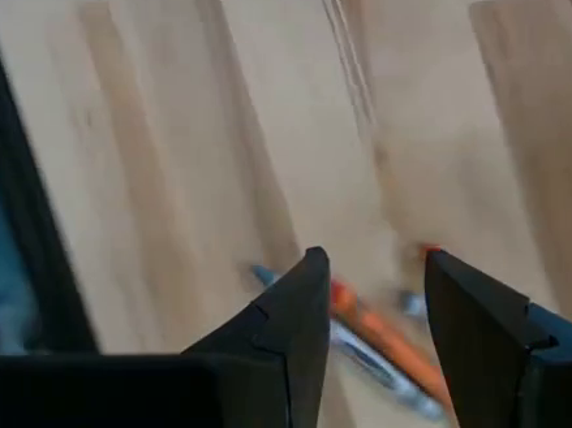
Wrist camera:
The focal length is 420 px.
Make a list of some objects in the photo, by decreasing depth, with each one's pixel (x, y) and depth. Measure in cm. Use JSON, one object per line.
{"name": "orange marker", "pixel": [345, 305], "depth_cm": 16.2}
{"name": "blue and white pen", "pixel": [343, 338], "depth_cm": 16.2}

